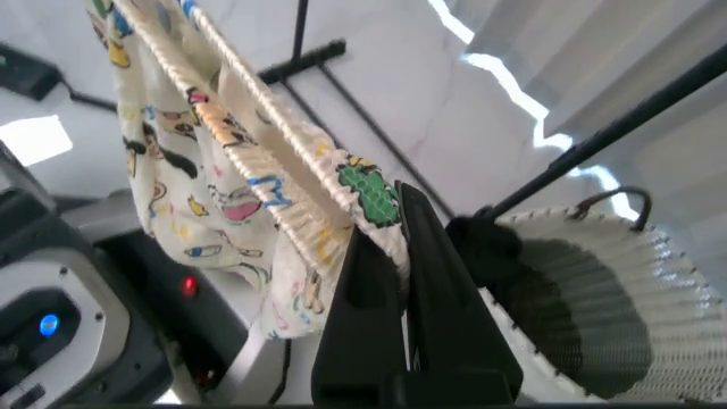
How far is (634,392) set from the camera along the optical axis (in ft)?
2.129

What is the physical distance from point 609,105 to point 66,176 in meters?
1.514

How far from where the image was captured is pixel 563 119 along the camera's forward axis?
1.242 meters

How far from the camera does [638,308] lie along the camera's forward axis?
758 millimetres

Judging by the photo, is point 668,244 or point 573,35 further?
point 573,35

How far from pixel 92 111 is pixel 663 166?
64.55 inches

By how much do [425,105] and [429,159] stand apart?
209mm

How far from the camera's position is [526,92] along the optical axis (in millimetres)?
1341

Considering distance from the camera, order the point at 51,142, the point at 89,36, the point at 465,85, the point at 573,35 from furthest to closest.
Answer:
the point at 465,85 → the point at 573,35 → the point at 89,36 → the point at 51,142

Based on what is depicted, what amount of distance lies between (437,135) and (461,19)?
0.537m

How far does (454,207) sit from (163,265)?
2.618 ft

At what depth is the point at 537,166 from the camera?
49.36 inches

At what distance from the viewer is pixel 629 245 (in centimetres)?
69.8

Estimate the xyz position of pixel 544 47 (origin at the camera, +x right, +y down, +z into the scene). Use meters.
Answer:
(0.618, -0.533, 1.217)

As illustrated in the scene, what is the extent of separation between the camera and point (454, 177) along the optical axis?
114.8cm

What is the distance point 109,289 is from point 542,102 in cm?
140.0

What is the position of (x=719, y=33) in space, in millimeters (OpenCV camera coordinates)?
(866, -415, 871)

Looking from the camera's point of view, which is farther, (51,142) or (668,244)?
(51,142)

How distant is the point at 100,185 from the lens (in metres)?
0.854

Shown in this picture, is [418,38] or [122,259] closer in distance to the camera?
[122,259]

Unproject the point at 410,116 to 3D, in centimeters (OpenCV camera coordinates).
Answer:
(16.2, -29.1, 119.5)

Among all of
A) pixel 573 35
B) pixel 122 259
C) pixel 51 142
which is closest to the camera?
pixel 122 259

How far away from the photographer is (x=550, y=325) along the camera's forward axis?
3.019 feet
